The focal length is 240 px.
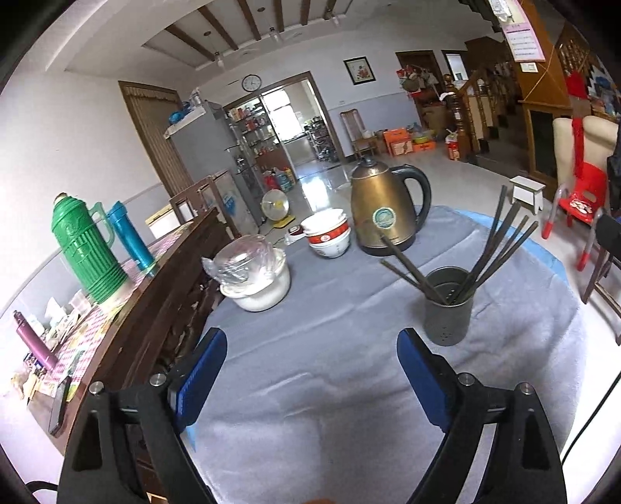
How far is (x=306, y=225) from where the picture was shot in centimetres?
59.9

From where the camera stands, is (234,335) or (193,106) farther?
(193,106)

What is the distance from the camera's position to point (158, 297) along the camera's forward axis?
0.49 m

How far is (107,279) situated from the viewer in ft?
1.41

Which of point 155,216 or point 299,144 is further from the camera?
point 299,144

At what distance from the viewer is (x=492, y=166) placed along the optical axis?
1967mm

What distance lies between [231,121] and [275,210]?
240.6cm

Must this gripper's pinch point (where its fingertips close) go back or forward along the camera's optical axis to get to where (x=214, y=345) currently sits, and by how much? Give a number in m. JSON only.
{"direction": "back", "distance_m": 0.035}

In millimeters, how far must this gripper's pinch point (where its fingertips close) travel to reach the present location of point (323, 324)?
339

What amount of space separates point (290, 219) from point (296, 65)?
125.71 inches

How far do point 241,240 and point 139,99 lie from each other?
2.90 meters

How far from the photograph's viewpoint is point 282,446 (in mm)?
276

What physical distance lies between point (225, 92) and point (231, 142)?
1824mm

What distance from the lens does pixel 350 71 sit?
332.2cm

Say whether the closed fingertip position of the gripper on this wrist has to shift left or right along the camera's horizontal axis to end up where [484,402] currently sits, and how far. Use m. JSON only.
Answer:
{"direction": "right", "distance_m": 0.059}

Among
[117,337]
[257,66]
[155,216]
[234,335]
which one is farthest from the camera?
[257,66]

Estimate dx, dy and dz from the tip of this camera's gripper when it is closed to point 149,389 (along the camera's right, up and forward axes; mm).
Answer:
(-55, -8, -70)

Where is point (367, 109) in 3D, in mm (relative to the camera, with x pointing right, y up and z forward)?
(1101, 2998, 3738)

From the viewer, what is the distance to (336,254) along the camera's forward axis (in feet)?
2.04

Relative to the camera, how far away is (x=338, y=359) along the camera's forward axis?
380 mm

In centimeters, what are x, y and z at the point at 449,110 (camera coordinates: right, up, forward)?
(260.1, 290.7, 316.2)

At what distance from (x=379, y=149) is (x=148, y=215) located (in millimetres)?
3836

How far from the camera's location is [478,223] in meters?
0.50

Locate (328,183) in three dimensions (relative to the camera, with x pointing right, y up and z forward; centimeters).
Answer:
(28.2, 129.4, 353.7)

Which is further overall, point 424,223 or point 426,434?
point 424,223

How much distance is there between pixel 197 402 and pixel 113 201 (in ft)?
6.70

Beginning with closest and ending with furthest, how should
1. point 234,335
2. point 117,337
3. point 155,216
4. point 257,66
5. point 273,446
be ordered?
point 273,446 → point 117,337 → point 234,335 → point 155,216 → point 257,66
